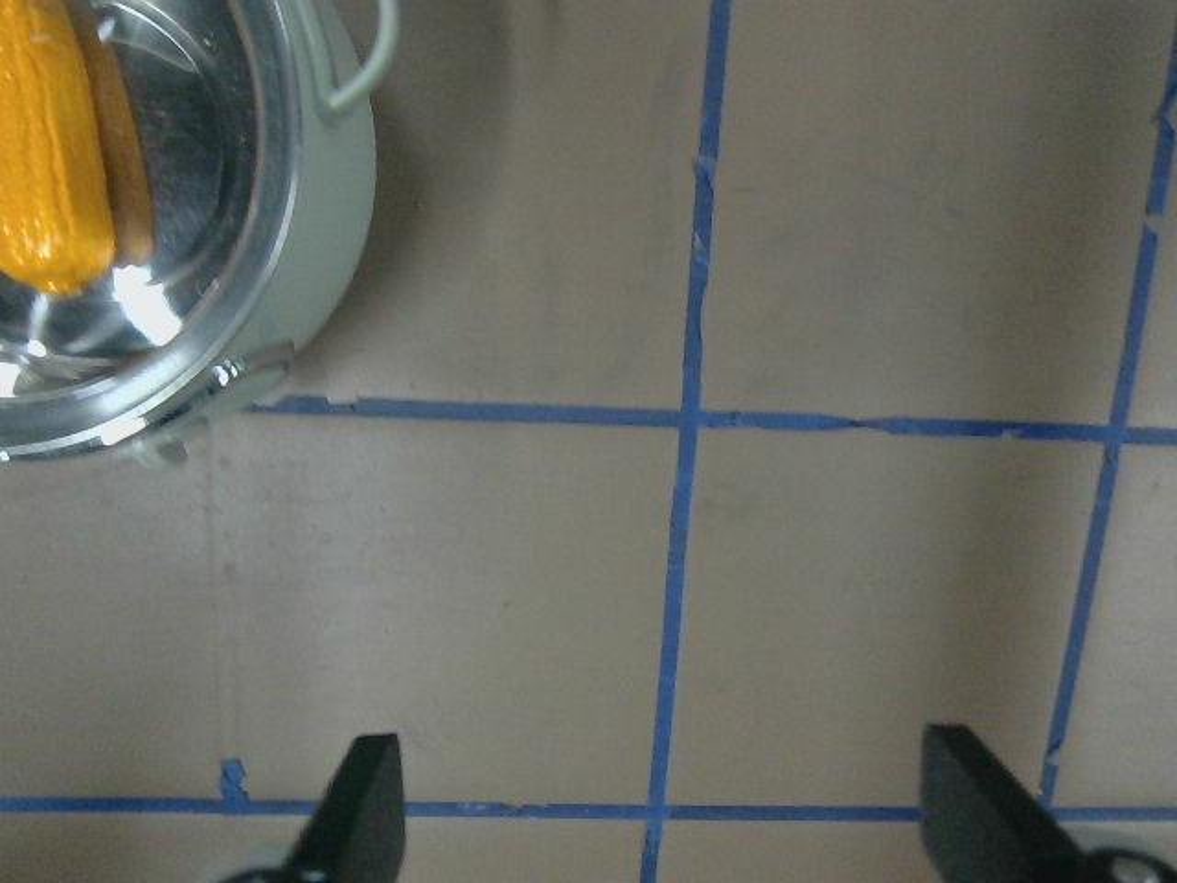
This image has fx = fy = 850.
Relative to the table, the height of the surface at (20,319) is 66 millimeters.
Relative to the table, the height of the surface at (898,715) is 0 millimeters.
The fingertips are 297 millimeters off the table.
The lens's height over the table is 440 millimeters.
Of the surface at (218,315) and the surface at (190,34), the surface at (218,315) is higher.
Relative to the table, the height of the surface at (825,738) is 0 millimeters.
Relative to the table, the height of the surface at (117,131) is 52 millimeters.
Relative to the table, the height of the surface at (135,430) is 121 millimeters.
